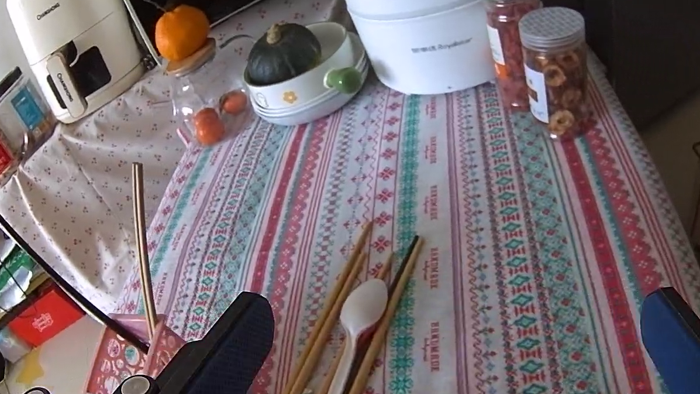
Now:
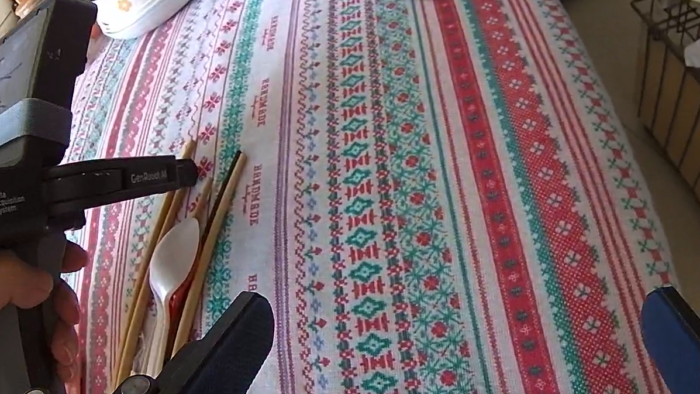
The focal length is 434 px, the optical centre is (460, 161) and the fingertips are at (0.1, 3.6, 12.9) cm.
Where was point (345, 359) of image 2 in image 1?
[510, 376]
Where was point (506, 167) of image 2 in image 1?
[618, 260]
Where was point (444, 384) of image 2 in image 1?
[579, 389]
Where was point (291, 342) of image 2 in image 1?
[468, 367]
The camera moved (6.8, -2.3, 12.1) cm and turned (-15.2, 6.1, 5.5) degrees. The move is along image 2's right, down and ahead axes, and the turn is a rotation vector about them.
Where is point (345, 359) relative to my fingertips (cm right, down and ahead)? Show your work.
Match in image 1: (510, 376)
Lens distortion: too large to triangulate
Depth by eye ≈ 18.1 cm
Right of the camera ≈ -5.3 cm
Down from the camera ≈ 9.2 cm
From the fingertips = (right, down, depth) - fingertips = (-5.3, 9.2, 18.1) - (0.1, 3.6, 12.9) = (-5.4, 5.6, 5.2) cm
Between the fingers? no
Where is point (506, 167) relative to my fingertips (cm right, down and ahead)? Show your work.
Match in image 1: (618, 260)
Lens distortion: too large to triangulate
Depth by eye ≈ 21.4 cm
Right of the camera = (x - centre x) × depth / focal length = (506 - 460) × 21.4 / 434 = 2.3 cm
Down from the camera = (y - centre y) × depth / focal length = (167 - 161) × 21.4 / 434 = 0.3 cm
From the fingertips = (right, down, depth) - fingertips = (2.3, 0.3, 21.4) - (0.1, 3.6, 12.9) = (2.2, -3.3, 8.5) cm
Between the fingers? no
